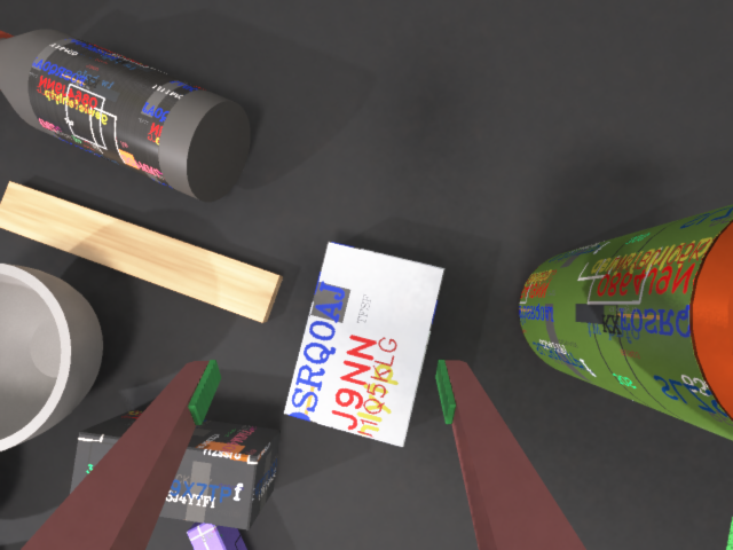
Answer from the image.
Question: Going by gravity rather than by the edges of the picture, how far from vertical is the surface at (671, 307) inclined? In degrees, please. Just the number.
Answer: 0

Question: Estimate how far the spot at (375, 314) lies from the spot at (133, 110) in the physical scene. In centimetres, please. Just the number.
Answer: 14.6

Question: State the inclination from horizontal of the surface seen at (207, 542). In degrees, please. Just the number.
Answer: 0

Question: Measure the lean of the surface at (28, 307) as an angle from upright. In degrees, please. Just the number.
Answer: 47

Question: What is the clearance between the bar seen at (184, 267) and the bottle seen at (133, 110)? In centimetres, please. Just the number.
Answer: 2.7

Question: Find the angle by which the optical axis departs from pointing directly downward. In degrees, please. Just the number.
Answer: 6

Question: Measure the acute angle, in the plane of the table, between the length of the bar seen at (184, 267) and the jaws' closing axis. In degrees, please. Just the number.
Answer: 19

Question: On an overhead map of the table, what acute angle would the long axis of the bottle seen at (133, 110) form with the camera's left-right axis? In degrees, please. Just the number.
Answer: 24

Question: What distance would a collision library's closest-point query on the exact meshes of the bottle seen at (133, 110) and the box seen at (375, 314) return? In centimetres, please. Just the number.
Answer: 6.8

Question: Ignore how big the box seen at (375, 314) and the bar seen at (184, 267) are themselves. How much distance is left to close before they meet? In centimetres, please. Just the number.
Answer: 2.5

